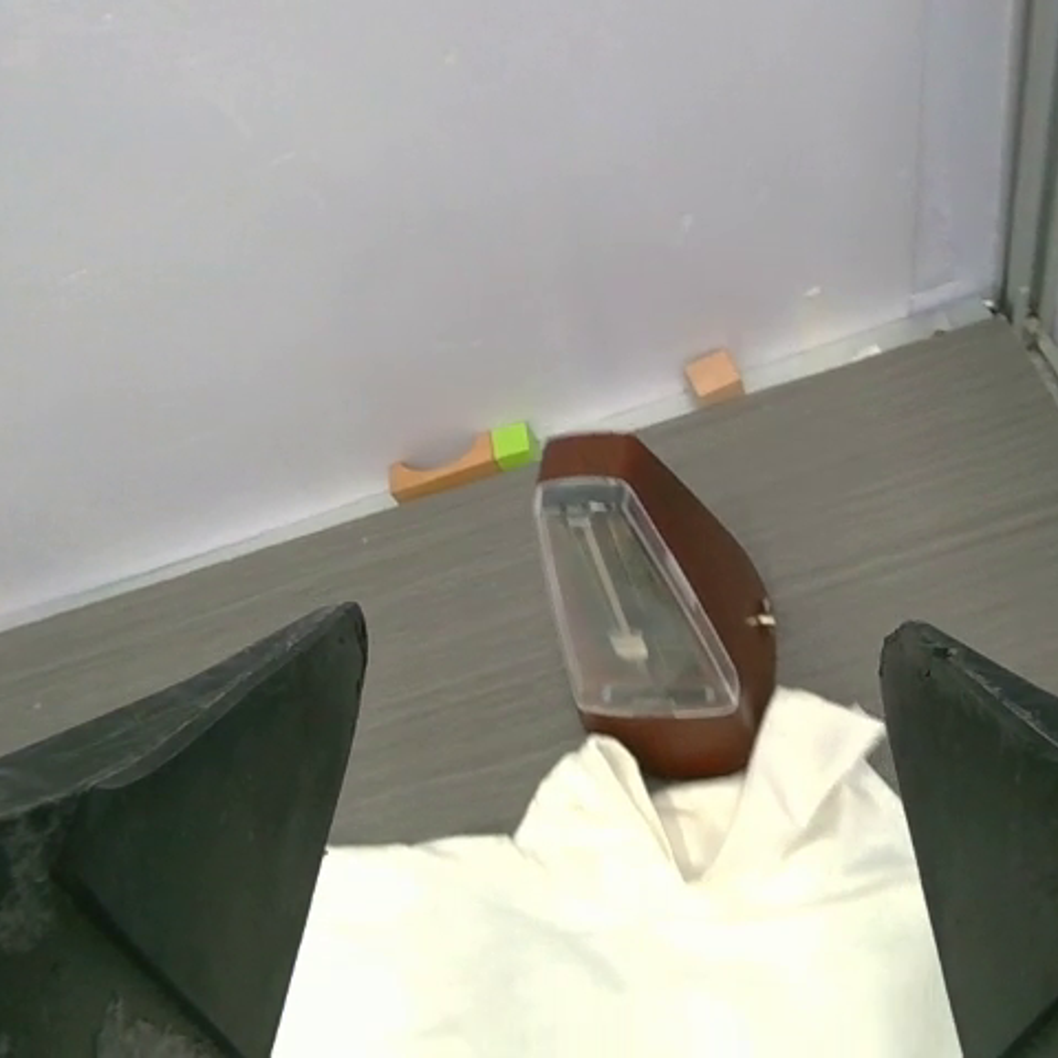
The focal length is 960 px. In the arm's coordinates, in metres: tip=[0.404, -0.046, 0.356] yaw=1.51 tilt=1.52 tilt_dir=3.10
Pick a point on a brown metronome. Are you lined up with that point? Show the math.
Brown metronome: at (644, 596)
Going straight down, the gripper lands at: (830, 1021)
Error right in the image ≈ -0.045 m
Error up in the image ≈ 0.135 m
Image right, in the arm's axes = (cos(yaw), sin(yaw)) = (cos(1.51), sin(1.51)) = (0.061, 0.998)
Image up, in the arm's axes = (-sin(yaw), cos(yaw)) = (-0.998, 0.061)
Move = error right × image right + error up × image up = -0.045 × (0.061, 0.998) + 0.135 × (-0.998, 0.061) = (-0.137, -0.037) m
Target = tip + move = (0.404, -0.046) + (-0.137, -0.037) = (0.267, -0.083) m
Length of the move = √((-0.137)² + (-0.037)²) = 0.142 m
Lined up (within 0.02 m)? 0.142 ≥ 0.02, so no
